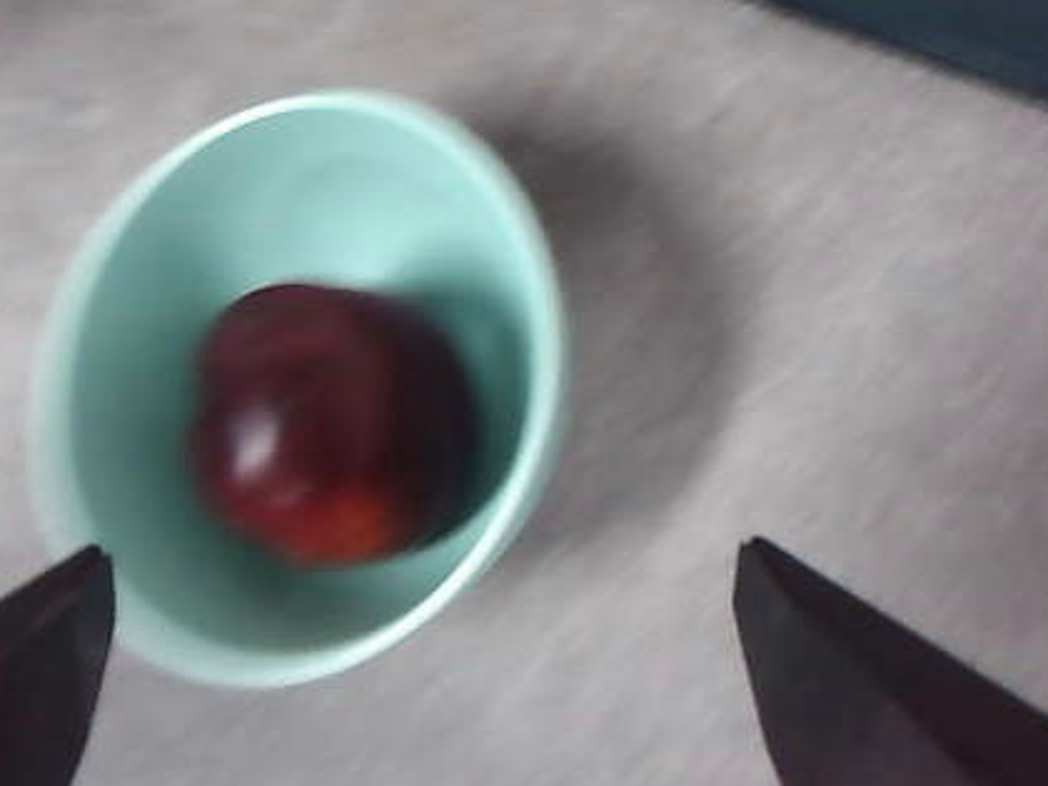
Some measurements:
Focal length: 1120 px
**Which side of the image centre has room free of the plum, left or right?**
right

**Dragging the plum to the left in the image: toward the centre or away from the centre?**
away from the centre

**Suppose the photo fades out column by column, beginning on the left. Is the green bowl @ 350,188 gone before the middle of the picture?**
yes

